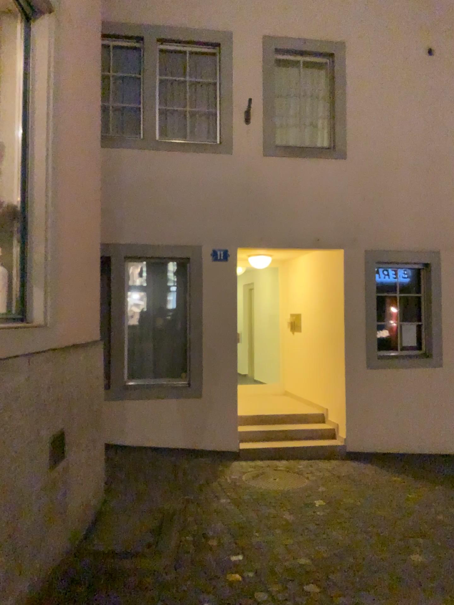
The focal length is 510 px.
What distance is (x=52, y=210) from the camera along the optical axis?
10.5ft

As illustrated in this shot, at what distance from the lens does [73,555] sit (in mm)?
3371

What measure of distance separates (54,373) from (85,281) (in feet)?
3.65

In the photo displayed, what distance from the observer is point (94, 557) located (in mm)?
3357

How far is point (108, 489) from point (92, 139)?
3.12 m

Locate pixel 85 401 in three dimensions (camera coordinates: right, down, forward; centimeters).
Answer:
(-111, 83, 399)

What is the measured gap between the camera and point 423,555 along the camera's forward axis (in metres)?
3.52

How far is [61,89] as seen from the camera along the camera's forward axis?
3.61 metres

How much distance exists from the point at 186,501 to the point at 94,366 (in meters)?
1.44

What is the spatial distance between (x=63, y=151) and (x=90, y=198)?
2.33 ft

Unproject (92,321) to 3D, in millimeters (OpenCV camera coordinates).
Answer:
(-1140, 217, 4309)

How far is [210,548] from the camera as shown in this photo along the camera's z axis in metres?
3.52

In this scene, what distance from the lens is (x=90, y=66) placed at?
4121 mm

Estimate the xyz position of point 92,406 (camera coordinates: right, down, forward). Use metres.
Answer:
(-1.13, 0.94, 4.28)

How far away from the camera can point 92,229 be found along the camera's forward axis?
4352 mm

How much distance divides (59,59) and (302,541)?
380cm

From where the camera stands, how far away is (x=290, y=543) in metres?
3.62
